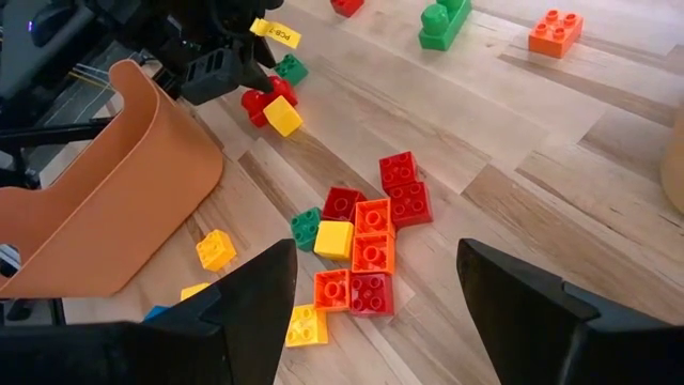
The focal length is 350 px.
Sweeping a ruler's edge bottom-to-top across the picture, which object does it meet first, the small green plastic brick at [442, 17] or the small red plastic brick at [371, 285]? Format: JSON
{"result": "the small red plastic brick"}
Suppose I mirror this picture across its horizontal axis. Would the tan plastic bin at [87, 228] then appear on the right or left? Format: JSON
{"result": "left"}
